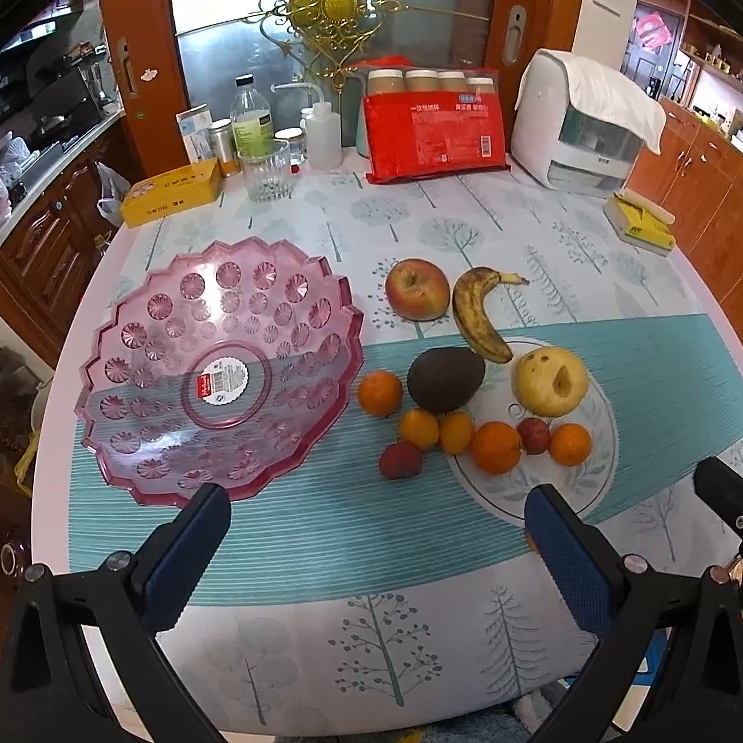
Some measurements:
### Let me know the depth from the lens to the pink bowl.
It's about 33.1 centimeters away.

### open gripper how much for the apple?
It measures about 6.5 centimeters.

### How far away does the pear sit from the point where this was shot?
That's 28.4 centimeters.

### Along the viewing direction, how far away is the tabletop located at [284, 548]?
Roughly 25.9 centimeters.

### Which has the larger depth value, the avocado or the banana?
The more distant is the banana.

